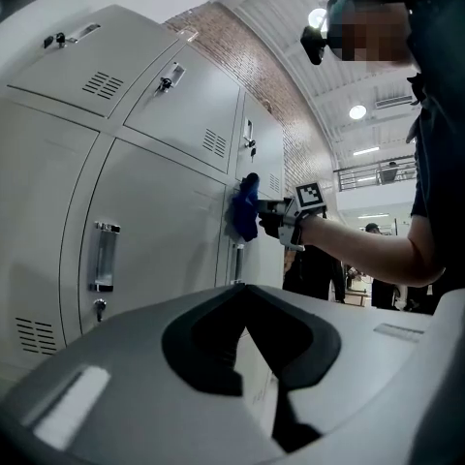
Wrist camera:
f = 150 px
(1) Would the blue cloth make it through a 40 mm-wide passage? Answer yes or no.
Solution: no
(2) What's the range from the camera to the blue cloth?
Solution: 369 mm
(3) The length of the blue cloth is what?
Solution: 167 mm
